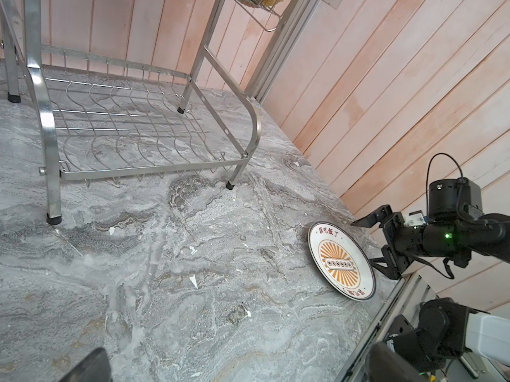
- Measure the gap from the fingertips to the dish rack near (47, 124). Give it in centimeters. Answer in a sentence.
- The dish rack is 27.6 centimeters away.
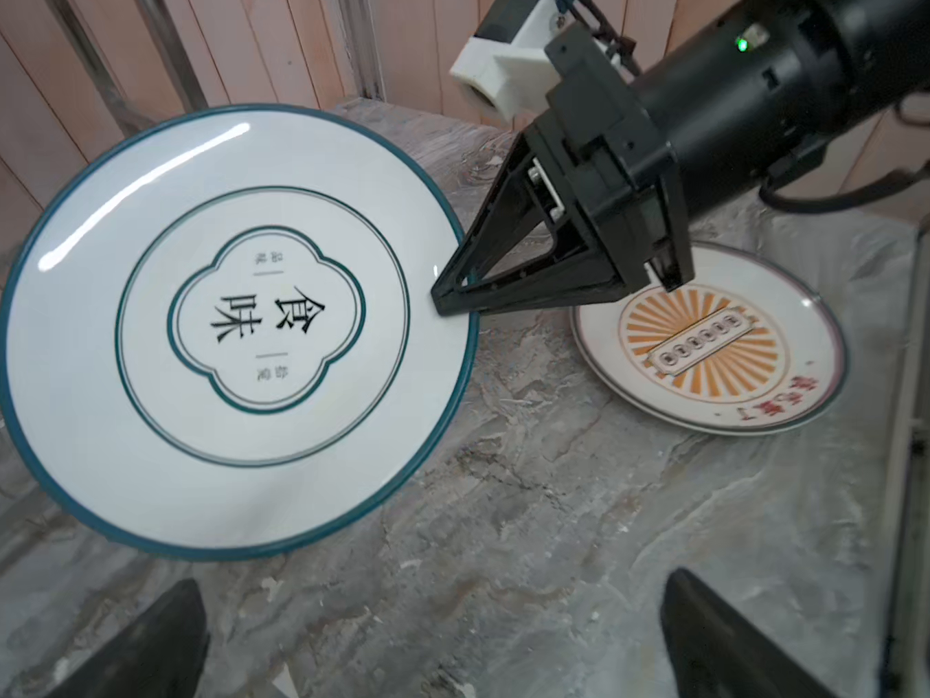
- Measure the gap from the fingertips to the orange-sunburst plate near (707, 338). Give it in centimeters. Answer in a sentence.
- The orange-sunburst plate is 32.7 centimeters away.
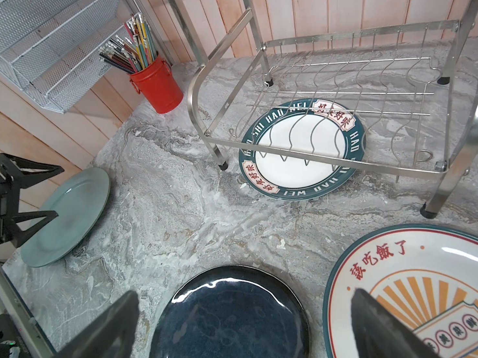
- Measure the gap from the fingertips to the glossy black plate near (230, 323). Give it in centimeters. Answer in a sentence.
- The glossy black plate near (230, 323) is 19.8 centimeters away.
